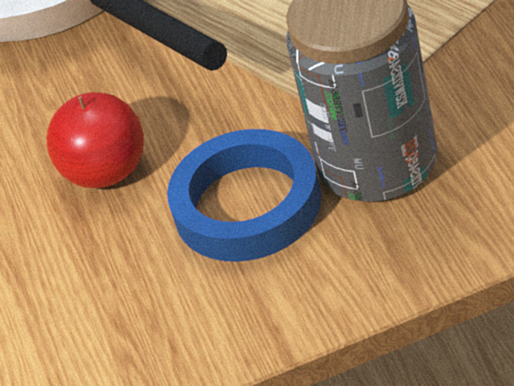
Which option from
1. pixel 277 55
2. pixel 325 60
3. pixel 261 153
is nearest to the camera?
pixel 325 60

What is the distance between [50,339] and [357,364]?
213mm

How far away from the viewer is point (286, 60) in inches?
54.24

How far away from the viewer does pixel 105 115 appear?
4.211 ft

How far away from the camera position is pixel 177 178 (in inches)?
50.39

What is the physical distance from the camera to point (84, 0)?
56.16 inches

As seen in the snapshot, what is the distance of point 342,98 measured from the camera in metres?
1.18

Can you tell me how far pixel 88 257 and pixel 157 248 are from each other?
50mm

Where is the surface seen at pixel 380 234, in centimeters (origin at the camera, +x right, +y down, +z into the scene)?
(8.5, 2.9, 123.7)

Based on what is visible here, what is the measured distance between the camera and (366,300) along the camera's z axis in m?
1.20

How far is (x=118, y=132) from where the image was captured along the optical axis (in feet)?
4.21

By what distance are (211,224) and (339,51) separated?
0.16 m

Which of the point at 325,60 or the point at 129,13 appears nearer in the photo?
the point at 325,60

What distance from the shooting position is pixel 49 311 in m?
1.25

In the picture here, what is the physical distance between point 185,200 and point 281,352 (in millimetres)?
145

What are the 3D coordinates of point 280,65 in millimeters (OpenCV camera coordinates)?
(18, -98, 1375)

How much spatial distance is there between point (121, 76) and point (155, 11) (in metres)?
0.08

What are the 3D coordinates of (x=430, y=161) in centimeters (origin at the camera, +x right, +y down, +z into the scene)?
(12.1, -2.2, 125.4)

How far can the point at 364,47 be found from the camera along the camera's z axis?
1157mm

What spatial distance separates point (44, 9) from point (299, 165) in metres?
0.28

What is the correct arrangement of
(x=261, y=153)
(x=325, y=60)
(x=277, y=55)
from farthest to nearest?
1. (x=277, y=55)
2. (x=261, y=153)
3. (x=325, y=60)

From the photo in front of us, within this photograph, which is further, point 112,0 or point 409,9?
point 112,0
